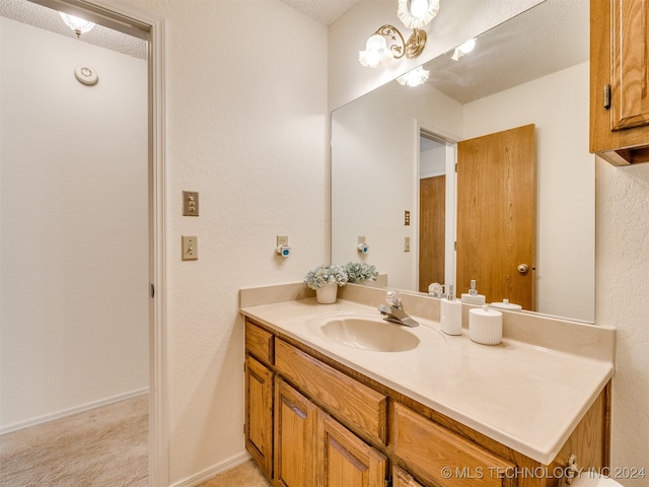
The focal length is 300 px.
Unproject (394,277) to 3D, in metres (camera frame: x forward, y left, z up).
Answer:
(1.54, -0.37, -0.18)

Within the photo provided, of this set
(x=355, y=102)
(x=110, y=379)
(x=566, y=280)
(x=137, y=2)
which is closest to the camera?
(x=566, y=280)

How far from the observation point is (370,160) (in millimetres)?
1684

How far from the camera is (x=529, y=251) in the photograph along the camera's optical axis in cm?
104

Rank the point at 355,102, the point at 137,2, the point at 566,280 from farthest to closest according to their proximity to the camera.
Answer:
the point at 355,102
the point at 137,2
the point at 566,280

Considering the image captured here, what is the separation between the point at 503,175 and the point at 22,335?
271 cm

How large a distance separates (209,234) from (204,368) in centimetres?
64

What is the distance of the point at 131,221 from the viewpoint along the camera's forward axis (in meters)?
2.15

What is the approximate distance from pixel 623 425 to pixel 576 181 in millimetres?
720

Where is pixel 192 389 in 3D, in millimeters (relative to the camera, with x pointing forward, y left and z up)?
(1380, 616, -678)

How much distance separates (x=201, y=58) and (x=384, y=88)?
2.99ft

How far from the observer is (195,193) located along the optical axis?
1.38m

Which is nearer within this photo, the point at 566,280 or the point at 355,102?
the point at 566,280

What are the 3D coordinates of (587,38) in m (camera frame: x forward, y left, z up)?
(0.91, -0.80, 0.63)

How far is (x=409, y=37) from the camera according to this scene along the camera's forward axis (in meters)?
1.39

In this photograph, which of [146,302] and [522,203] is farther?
[146,302]

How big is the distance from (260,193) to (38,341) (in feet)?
5.57

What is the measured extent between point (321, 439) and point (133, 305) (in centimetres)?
184

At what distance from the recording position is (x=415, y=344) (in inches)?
43.5

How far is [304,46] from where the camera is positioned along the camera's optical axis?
69.1 inches

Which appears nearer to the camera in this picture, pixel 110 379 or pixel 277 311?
pixel 277 311

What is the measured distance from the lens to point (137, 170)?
7.12ft

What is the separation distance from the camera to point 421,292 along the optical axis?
1.39 metres
